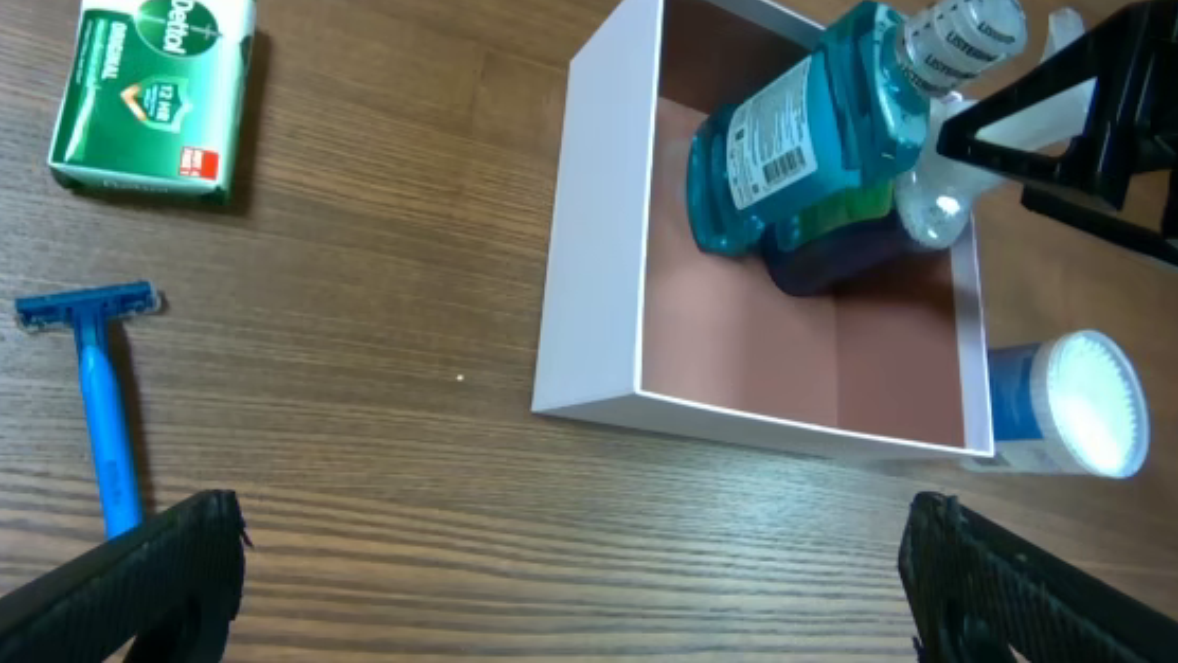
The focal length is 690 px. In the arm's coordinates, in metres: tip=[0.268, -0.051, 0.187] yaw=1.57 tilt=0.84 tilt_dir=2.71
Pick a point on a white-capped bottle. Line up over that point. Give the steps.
White-capped bottle: at (1073, 405)
Where the gripper would land: (352, 497)
Offset right in the image ≈ 0.355 m
Offset up in the image ≈ 0.049 m
Image right, in the arm's axes = (cos(yaw), sin(yaw)) = (cos(1.57), sin(1.57)) = (0.001, 1.000)
Image up, in the arm's axes = (-sin(yaw), cos(yaw)) = (-1.000, 0.001)
Move = offset right * image right + offset up * image up = 0.355 * (0.001, 1.000) + 0.049 * (-1.000, 0.001) = (-0.049, 0.355) m
Goal = tip + move = (0.268, -0.051) + (-0.049, 0.355) = (0.219, 0.304) m
Length of the move = sqrt((-0.049)^2 + 0.355^2) = 0.358 m
Lined up before the move (within 0.02 m)? 0.358 >= 0.02, so no
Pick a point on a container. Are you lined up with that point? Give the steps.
Container: at (596, 238)
Where the gripper would land: (352, 497)
Offset right in the image ≈ 0.079 m
Offset up in the image ≈ 0.104 m
Image right, in the arm's axes = (cos(yaw), sin(yaw)) = (cos(1.57), sin(1.57)) = (0.001, 1.000)
Image up, in the arm's axes = (-sin(yaw), cos(yaw)) = (-1.000, 0.001)
Move = offset right * image right + offset up * image up = 0.079 * (0.001, 1.000) + 0.104 * (-1.000, 0.001) = (-0.104, 0.079) m
Goal = tip + move = (0.268, -0.051) + (-0.104, 0.079) = (0.164, 0.028) m
Length of the move = sqrt((-0.104)^2 + 0.079^2) = 0.131 m
Lined up (within 0.02 m)? 0.131 >= 0.02, so no
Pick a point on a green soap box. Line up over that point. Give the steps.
Green soap box: at (155, 75)
Where the gripper would land: (352, 497)
Offset right in the image ≈ -0.090 m
Offset up in the image ≈ 0.147 m
Image right, in the arm's axes = (cos(yaw), sin(yaw)) = (cos(1.57), sin(1.57)) = (0.001, 1.000)
Image up, in the arm's axes = (-sin(yaw), cos(yaw)) = (-1.000, 0.001)
Move = offset right * image right + offset up * image up = -0.090 * (0.001, 1.000) + 0.147 * (-1.000, 0.001) = (-0.147, -0.090) m
Goal = tip + move = (0.268, -0.051) + (-0.147, -0.090) = (0.121, -0.141) m
Length of the move = sqrt((-0.147)^2 + (-0.090)^2) = 0.172 m
Lined up before the move (within 0.02 m)? 0.172 >= 0.02, so no
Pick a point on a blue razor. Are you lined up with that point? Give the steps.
Blue razor: at (102, 399)
Where the gripper would land: (352, 497)
Offset right in the image ≈ -0.088 m
Offset up in the image ≈ 0.031 m
Image right, in the arm's axes = (cos(yaw), sin(yaw)) = (cos(1.57), sin(1.57)) = (0.001, 1.000)
Image up, in the arm's axes = (-sin(yaw), cos(yaw)) = (-1.000, 0.001)
Move = offset right * image right + offset up * image up = -0.088 * (0.001, 1.000) + 0.031 * (-1.000, 0.001) = (-0.031, -0.088) m
Goal = tip + move = (0.268, -0.051) + (-0.031, -0.088) = (0.237, -0.139) m
Length of the move = sqrt((-0.031)^2 + (-0.088)^2) = 0.093 m
Lined up (within 0.02 m)? 0.093 >= 0.02, so no
